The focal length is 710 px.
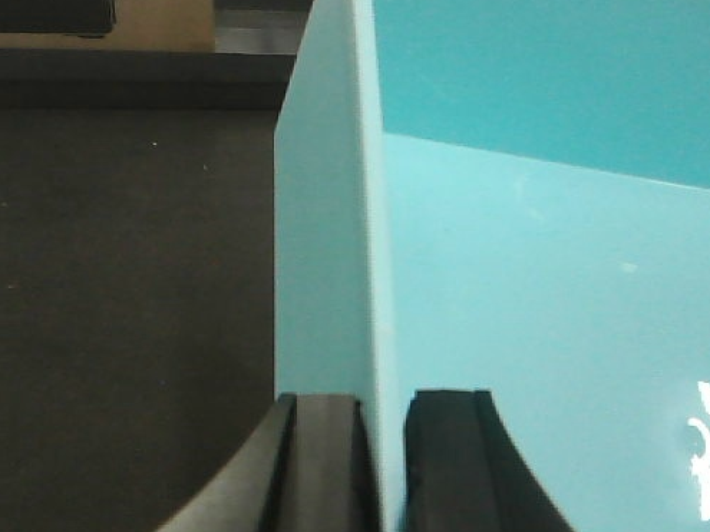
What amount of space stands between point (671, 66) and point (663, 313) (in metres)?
0.089

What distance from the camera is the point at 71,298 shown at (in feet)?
2.129

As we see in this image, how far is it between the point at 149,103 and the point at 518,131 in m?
0.571

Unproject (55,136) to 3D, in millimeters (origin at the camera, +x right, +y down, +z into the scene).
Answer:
(-352, -152, 841)

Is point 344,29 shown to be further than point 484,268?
No

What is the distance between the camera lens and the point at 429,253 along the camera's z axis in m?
0.234

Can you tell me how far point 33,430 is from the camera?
0.559m

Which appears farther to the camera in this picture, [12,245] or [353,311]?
[12,245]

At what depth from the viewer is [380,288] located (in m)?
0.123

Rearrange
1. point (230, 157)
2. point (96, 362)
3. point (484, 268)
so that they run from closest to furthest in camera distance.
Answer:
1. point (484, 268)
2. point (96, 362)
3. point (230, 157)

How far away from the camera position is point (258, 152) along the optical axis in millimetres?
862

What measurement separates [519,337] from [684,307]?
0.079 meters

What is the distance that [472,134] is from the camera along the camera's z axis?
10.19 inches

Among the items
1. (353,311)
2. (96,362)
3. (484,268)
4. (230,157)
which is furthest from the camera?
(230,157)

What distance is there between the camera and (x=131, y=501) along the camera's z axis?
51.8 cm

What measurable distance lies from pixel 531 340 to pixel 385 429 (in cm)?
14.4

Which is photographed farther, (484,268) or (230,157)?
(230,157)

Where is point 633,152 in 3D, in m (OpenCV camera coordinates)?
(0.110, -0.045, 0.277)

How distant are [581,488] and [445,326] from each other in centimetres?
6.5

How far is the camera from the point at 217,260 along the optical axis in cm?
70.5

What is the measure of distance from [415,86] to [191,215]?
56.0cm

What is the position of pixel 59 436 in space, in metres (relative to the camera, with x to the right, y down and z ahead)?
(-0.227, 0.131, 0.563)

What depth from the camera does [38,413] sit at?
1.843 feet
